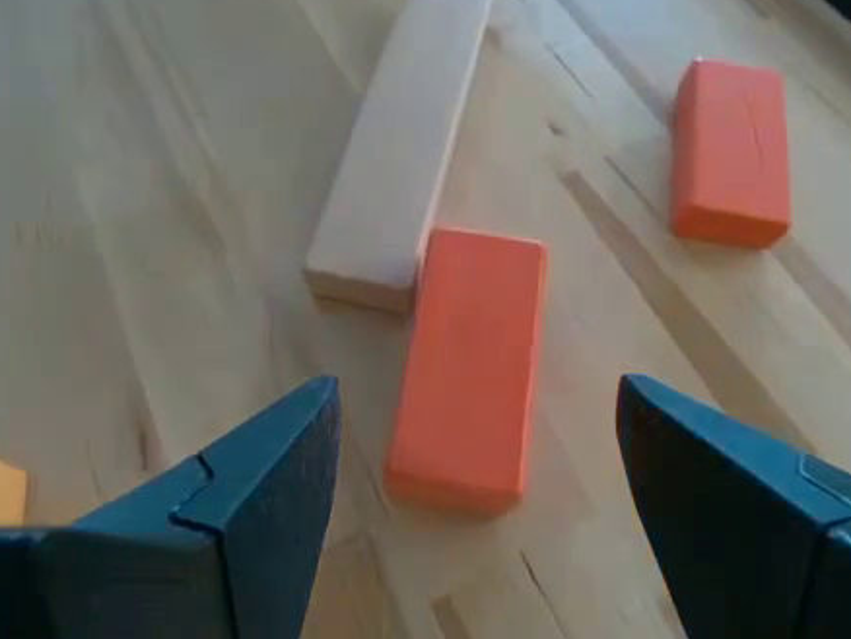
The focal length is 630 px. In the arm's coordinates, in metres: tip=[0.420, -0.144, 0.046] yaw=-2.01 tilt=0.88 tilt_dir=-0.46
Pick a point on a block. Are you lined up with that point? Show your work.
Block: pixel (364, 259)
Spot straight below the gripper: (475, 443)
Error right in the picture ≈ -0.026 m
Error up in the picture ≈ 0.053 m
Picture right, in the arm's axes = (cos(yaw), sin(yaw)) = (cos(-2.01), sin(-2.01)) = (-0.425, -0.905)
Picture up, in the arm's axes = (-sin(yaw), cos(yaw)) = (0.905, -0.425)
Move = error right · picture right + error up · picture up = -0.026 · (-0.425, -0.905) + 0.053 · (0.905, -0.425) = (0.059, 0.001) m
Target = tip + move = (0.420, -0.144) + (0.059, 0.001) = (0.479, -0.143) m
Distance to move = √(0.059² + 0.001²) = 0.059 m
Lined up (within 0.02 m)? 0.059 ≥ 0.02, so no
